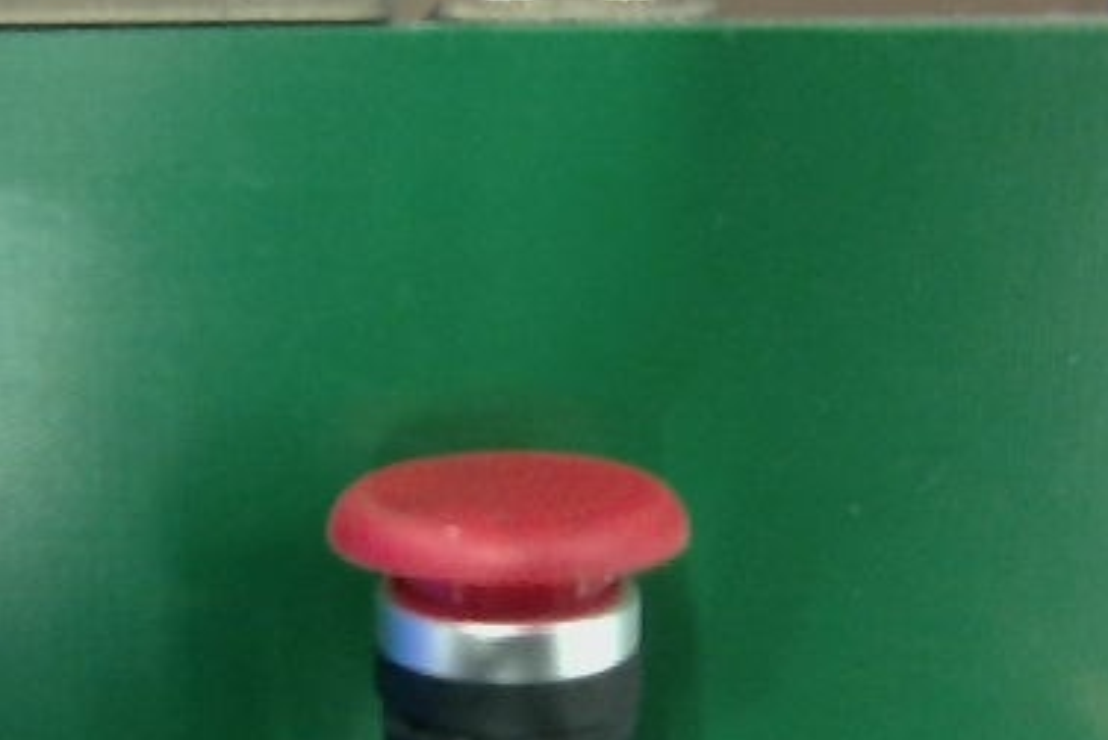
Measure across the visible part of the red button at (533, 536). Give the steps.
Actual span ≈ 3.8 cm
Edge pixels: (331, 536), (688, 536)
Apparent span = 688 - 331 = 357 px
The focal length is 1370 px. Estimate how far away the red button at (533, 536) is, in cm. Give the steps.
Distance from the camera = focal length · actual span / apparent span = 1370 · 3.8 / 357 = 14.6 cm
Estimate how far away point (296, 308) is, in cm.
16.2
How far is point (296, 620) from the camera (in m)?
0.17
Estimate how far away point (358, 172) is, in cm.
16.0
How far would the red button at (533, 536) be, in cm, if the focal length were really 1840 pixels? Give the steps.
Distance from the camera = focal length · actual span / apparent span = 1840 · 3.8 / 357 = 19.6 cm
